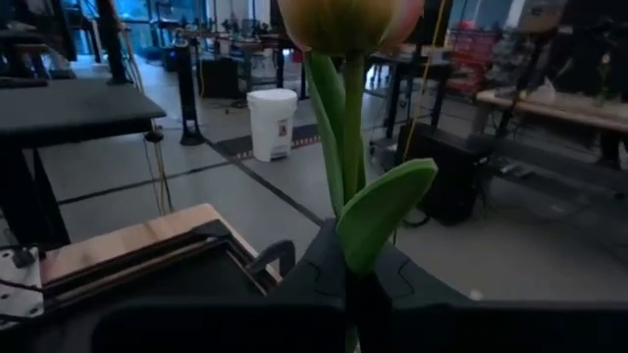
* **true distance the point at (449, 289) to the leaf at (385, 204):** 2.2 cm
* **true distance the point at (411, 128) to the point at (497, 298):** 111.8 cm
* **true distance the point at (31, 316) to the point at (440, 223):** 208.0 cm
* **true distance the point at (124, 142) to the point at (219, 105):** 156.7 cm
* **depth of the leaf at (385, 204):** 7.5 cm
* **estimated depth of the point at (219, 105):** 430.8 cm
